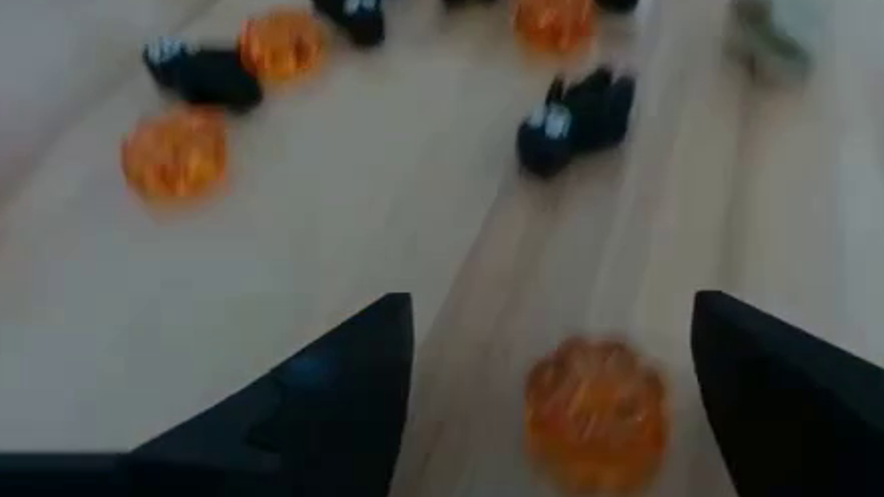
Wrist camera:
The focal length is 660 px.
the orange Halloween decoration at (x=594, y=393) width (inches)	0.9
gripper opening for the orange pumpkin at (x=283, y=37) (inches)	0.9
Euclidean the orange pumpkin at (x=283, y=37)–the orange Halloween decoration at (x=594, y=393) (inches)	5.1
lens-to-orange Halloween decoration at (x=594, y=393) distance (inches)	4.4
